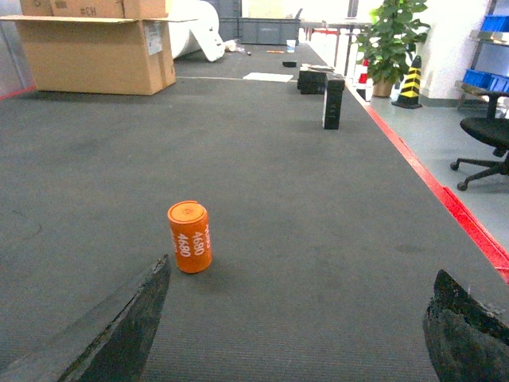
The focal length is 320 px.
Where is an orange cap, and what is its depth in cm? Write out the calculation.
Location: (189, 237)
Opposite edges: (184, 200), (198, 272)
Span in pixels = √((198 - 184)² + (272 - 200)²) = 73 px
Actual span ≈ 9.2 cm
Depth = focal length × actual span / span in pixels = 320 × 9.2 / 73 = 40.3 cm
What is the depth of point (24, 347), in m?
0.314
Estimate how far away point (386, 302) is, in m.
0.370
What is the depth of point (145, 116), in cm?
95.7
